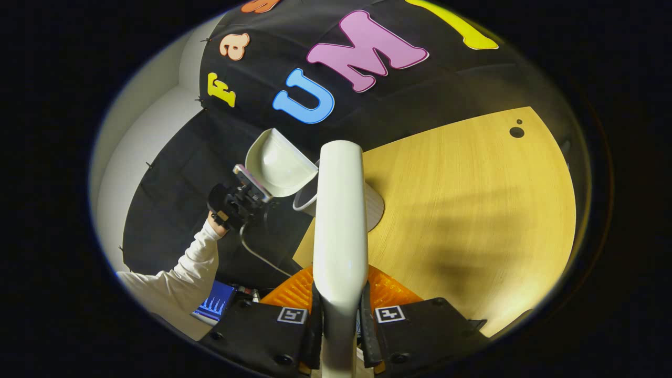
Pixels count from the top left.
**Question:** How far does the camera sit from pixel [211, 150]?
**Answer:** ~58.4 in

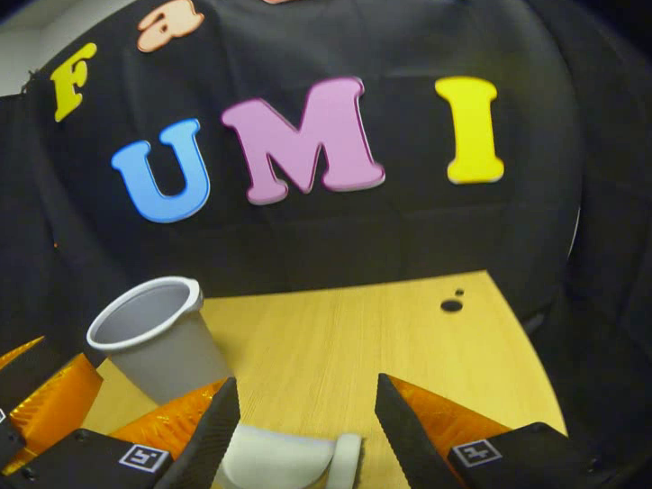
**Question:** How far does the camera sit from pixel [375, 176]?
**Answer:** ~19.5 in

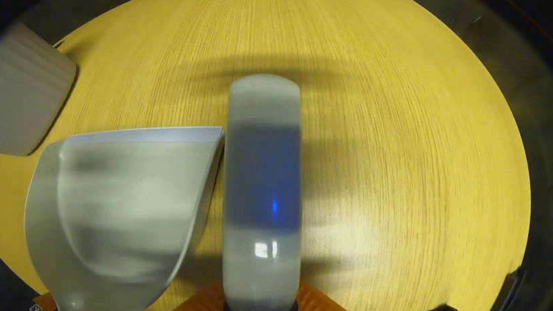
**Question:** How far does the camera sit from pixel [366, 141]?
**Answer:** ~6.4 in

